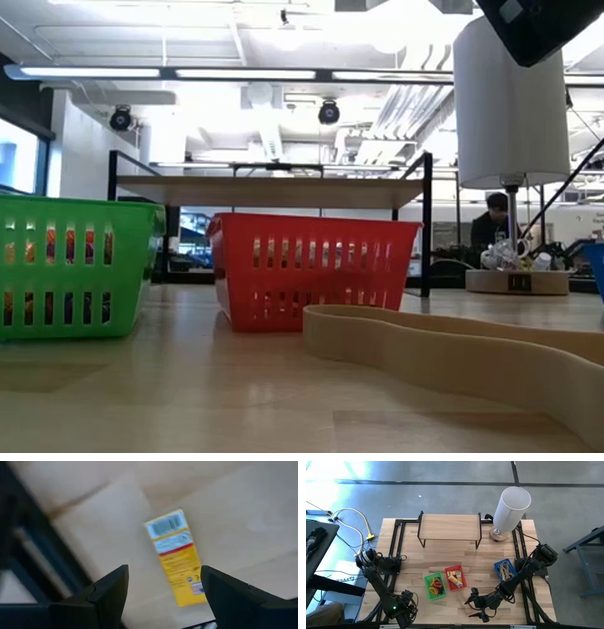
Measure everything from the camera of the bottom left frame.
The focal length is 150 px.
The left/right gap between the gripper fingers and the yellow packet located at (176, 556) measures 15 mm to the right.
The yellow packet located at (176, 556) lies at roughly 139 mm from the camera.
